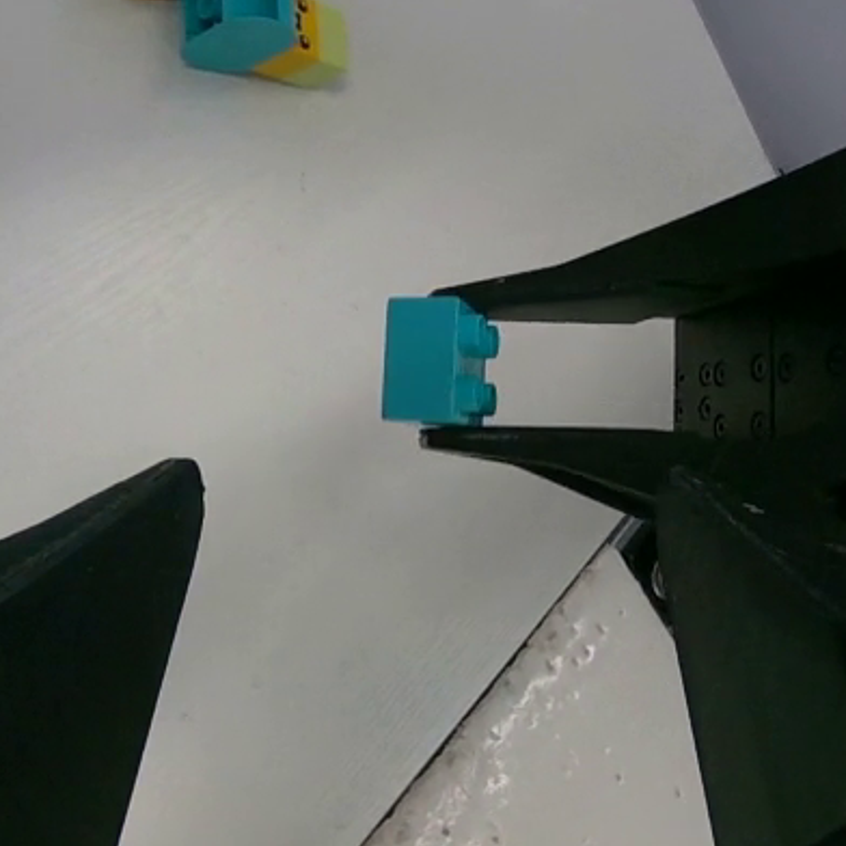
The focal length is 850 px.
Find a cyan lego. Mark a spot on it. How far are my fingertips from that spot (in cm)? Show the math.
Where the fingertips would meet: at (421, 481), depth ≈ 14.9 cm
Cyan lego: at (441, 344), depth ≈ 21.0 cm
Forward = object depth - fingertip depth = 21.0 - 14.9 = 6.1 cm
Right of the fingertips ≈ 0.3 cm
Down from the fingertips ≈ -2.7 cm
Total distance = sqrt(forward^2 + right^2 + down^2) = sqrt(6.1^2 + 0.3^2 + (-2.7)^2) = 6.7 cm
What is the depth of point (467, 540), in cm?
48.7
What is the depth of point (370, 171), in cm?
46.8
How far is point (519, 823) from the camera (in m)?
0.492
